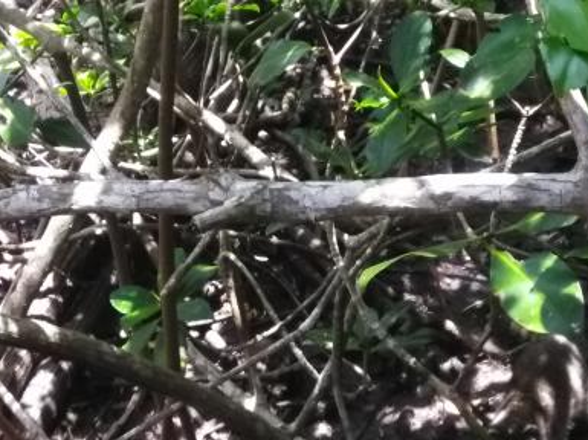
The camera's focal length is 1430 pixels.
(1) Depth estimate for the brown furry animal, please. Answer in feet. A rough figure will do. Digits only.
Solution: 7
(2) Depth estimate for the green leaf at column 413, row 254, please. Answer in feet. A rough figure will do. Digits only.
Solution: 5
